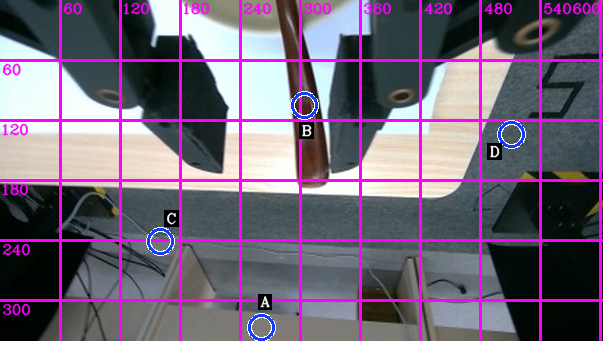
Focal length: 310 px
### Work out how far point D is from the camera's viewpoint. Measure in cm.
100 centimeters

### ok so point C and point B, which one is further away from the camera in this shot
Point C

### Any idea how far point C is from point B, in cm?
180 centimeters

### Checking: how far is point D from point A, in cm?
123 centimeters

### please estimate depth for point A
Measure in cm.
135 centimeters

